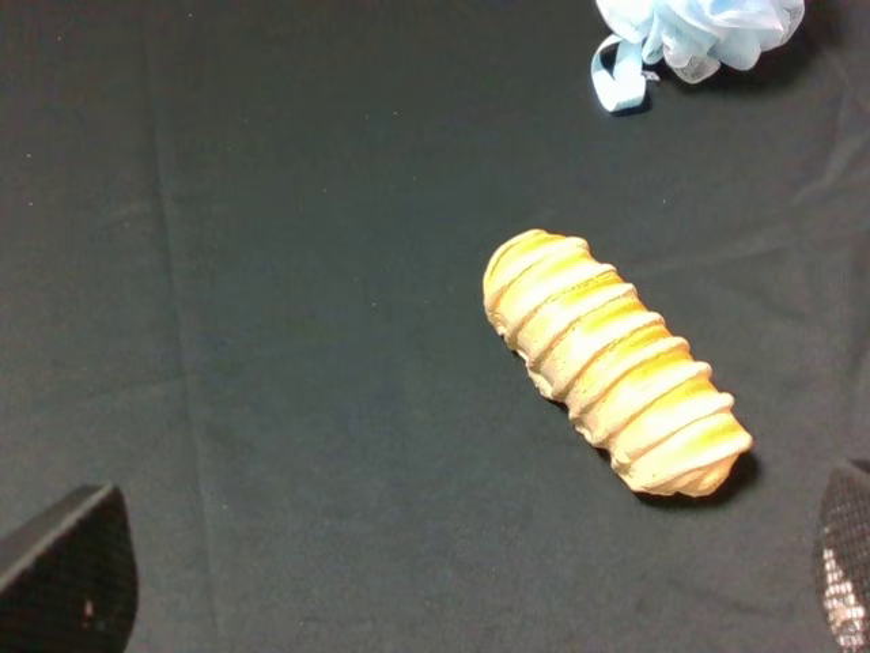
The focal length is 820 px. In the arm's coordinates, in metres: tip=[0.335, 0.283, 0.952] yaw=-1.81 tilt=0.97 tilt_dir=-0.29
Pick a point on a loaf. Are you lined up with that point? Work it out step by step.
Loaf: at (617, 361)
Going straight down, the gripper lands: below the image
Gap right in the image ≈ 0.086 m
Gap up in the image ≈ 0.138 m
Image right, in the arm's axes = (cos(yaw), sin(yaw)) = (cos(-1.81), sin(-1.81)) = (-0.237, -0.972)
Image up, in the arm's axes = (-sin(yaw), cos(yaw)) = (0.972, -0.237)
Move = gap right × image right + gap up × image up = 0.086 × (-0.237, -0.972) + 0.138 × (0.972, -0.237) = (0.114, -0.116) m
New position = tip + move = (0.335, 0.283) + (0.114, -0.116) = (0.449, 0.167) m
Distance to move = √(0.114² + (-0.116)²) = 0.163 m
Lined up (within 0.02 m)? 0.163 ≥ 0.02, so no
